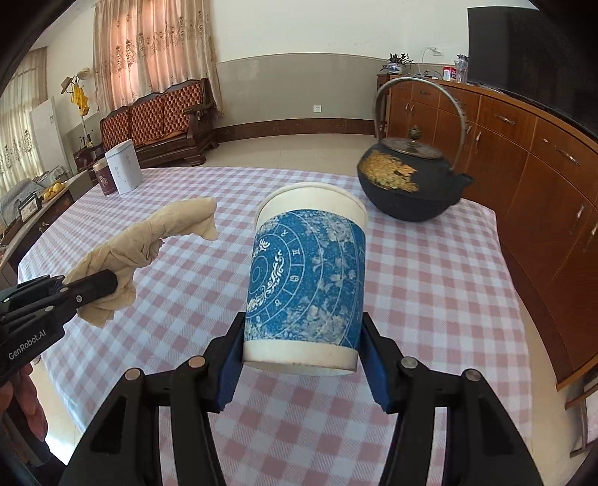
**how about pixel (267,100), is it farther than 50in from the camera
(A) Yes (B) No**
(A) Yes

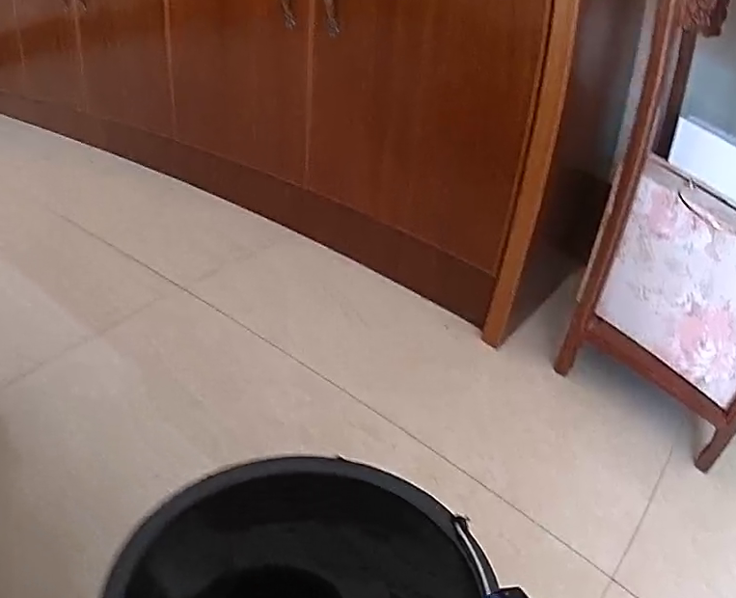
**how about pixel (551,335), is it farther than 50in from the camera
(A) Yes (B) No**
(B) No

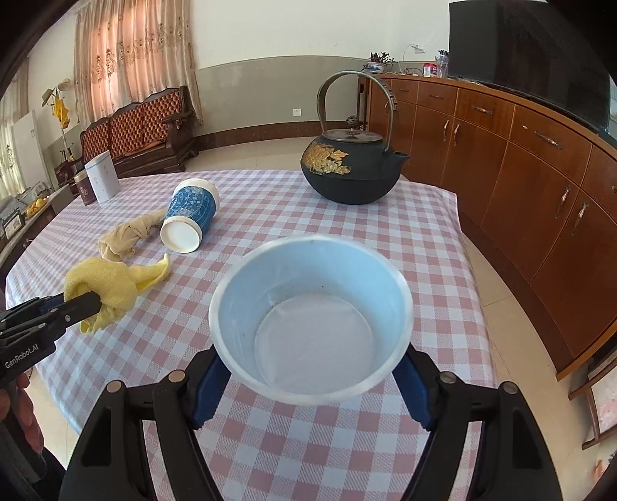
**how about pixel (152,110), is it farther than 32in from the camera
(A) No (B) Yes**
(B) Yes

